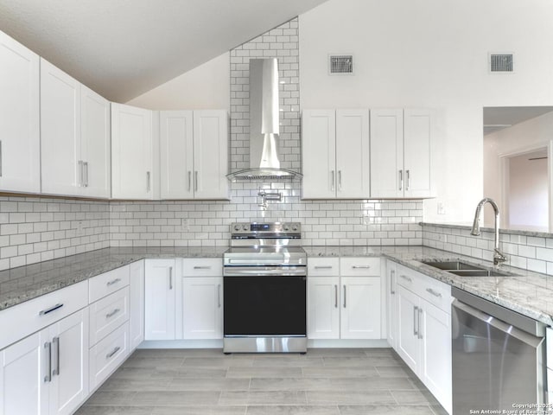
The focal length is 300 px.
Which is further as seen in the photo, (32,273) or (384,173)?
(384,173)

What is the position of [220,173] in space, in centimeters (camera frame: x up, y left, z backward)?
(35, 57, -307)

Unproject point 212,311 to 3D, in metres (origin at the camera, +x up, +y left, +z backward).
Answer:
(-0.96, 0.60, -2.79)

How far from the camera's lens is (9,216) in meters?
2.09

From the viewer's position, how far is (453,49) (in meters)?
3.38

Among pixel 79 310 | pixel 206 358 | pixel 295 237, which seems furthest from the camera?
pixel 295 237

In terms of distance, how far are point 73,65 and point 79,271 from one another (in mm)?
1700

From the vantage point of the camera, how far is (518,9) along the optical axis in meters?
3.31

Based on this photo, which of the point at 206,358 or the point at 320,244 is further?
the point at 320,244

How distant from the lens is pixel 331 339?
283cm

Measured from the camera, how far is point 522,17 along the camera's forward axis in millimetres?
3312

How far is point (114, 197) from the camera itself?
277 cm

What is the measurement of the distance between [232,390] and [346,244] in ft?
6.10

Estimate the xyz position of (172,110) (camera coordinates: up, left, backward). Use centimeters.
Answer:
(105, 113, -327)

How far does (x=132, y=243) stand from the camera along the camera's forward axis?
3389 millimetres

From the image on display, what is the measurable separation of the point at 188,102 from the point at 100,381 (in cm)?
276

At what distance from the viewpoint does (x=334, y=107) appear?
11.1ft

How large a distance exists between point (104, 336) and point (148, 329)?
2.24 feet

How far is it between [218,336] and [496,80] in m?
3.99

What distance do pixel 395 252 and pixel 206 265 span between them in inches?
69.9

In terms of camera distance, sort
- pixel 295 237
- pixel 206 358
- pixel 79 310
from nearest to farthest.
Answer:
1. pixel 79 310
2. pixel 206 358
3. pixel 295 237

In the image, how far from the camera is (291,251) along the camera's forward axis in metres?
2.89

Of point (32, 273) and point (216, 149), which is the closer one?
point (32, 273)
